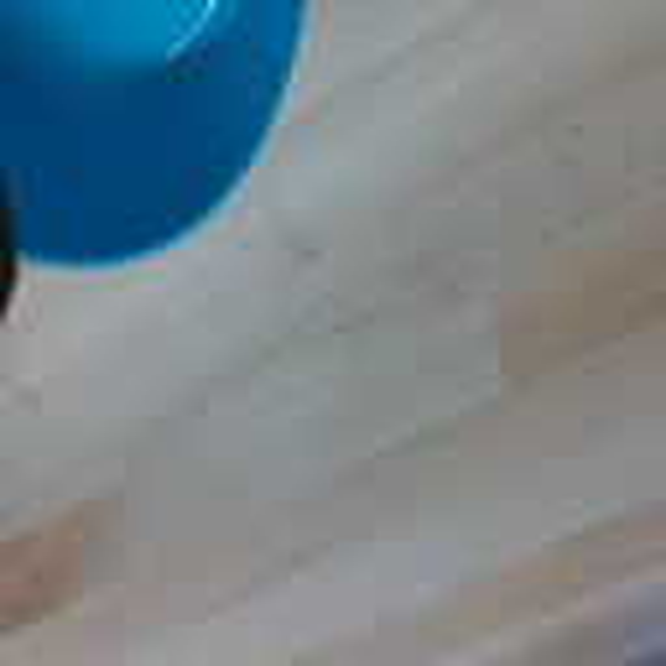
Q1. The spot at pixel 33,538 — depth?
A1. I'd estimate 26.4 centimetres.

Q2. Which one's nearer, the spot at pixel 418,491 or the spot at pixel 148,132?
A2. The spot at pixel 148,132 is in front.

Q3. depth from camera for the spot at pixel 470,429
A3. It's roughly 24.8 centimetres from the lens.

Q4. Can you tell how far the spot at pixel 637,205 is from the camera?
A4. It's 21.0 centimetres away.

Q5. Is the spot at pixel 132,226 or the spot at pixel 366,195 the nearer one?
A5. The spot at pixel 132,226 is closer to the camera.

